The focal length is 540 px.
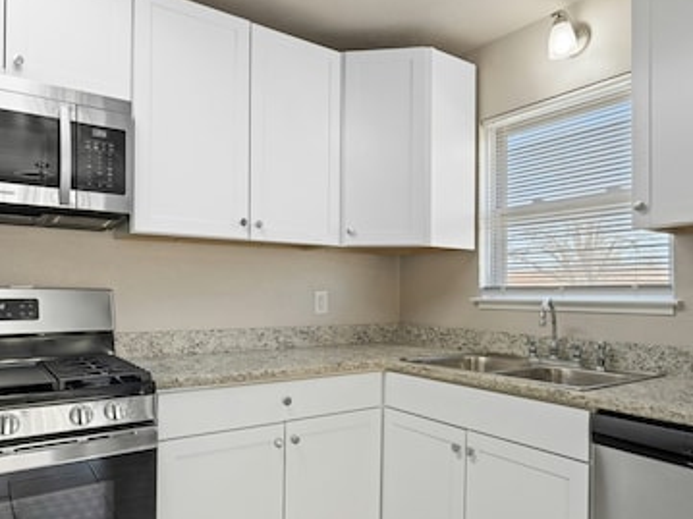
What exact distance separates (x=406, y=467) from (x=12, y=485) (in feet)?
4.38

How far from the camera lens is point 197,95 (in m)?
2.19

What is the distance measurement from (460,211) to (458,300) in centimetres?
47

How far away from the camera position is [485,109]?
8.98ft

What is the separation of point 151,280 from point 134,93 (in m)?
0.75

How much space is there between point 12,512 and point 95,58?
1466 mm

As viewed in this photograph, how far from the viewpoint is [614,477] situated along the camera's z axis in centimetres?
141

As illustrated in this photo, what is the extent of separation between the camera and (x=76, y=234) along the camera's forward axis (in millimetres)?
2191

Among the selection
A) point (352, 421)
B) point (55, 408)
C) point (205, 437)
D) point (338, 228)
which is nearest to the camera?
point (55, 408)

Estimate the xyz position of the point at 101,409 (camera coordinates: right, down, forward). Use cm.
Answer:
(-70, 44, 156)

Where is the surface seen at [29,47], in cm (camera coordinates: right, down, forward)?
(-102, -67, 186)

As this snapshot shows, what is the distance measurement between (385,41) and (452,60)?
37cm

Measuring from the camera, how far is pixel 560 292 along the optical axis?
92.5 inches

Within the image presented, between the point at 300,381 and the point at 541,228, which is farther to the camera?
the point at 541,228

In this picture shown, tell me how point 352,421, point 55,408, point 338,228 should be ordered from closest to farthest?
point 55,408 < point 352,421 < point 338,228

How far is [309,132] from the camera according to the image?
248 cm

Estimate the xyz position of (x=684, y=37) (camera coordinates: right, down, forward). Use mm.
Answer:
(1013, -656, 1639)

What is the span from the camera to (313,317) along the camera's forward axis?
2.79 m

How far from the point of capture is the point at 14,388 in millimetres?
1499

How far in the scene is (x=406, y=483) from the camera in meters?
2.10

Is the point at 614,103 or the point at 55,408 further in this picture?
the point at 614,103

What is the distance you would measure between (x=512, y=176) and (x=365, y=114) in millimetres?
765
